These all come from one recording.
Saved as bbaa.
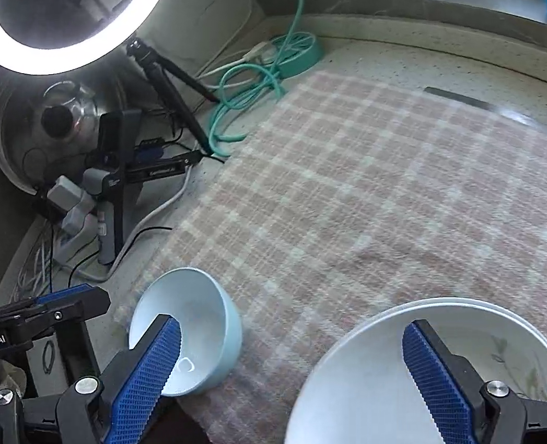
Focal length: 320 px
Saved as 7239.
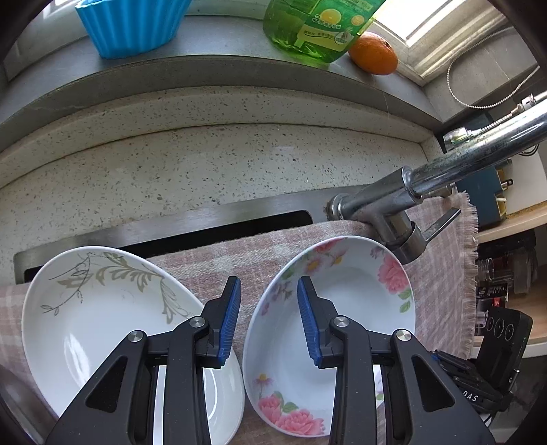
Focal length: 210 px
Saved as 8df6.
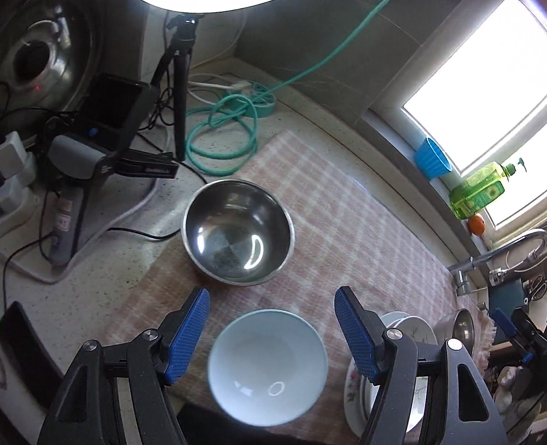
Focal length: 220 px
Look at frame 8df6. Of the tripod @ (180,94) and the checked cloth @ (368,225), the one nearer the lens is the tripod.
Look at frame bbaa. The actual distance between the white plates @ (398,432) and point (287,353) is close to 11.1 centimetres.
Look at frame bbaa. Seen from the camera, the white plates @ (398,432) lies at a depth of 17.4 centimetres.
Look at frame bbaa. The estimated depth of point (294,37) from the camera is 52.0 centimetres.
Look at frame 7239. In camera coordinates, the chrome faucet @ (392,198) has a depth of 15.8 centimetres.
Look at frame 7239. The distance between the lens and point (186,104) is 16.3 centimetres.
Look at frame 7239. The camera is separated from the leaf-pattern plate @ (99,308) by 11.0 centimetres.
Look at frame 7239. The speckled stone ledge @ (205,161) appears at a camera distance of 19.7 centimetres.
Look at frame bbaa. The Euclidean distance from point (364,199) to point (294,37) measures 39.6 centimetres.
